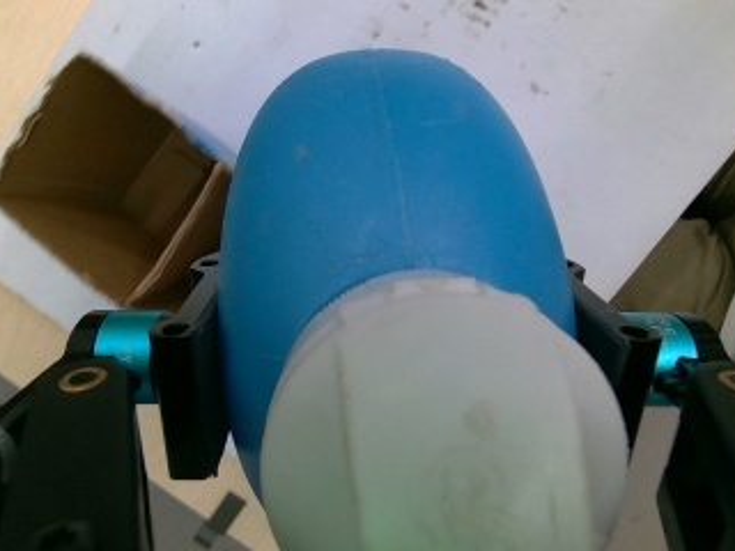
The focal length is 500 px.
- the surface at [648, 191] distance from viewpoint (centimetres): 42.5
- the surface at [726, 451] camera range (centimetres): 6.4
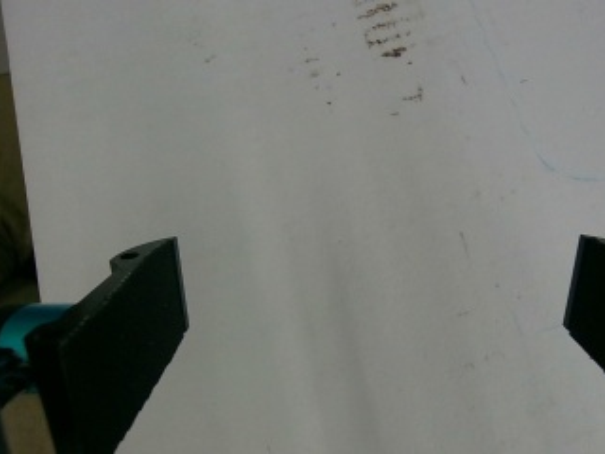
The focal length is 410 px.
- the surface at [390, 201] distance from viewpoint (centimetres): 23.9
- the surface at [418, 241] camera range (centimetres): 23.2
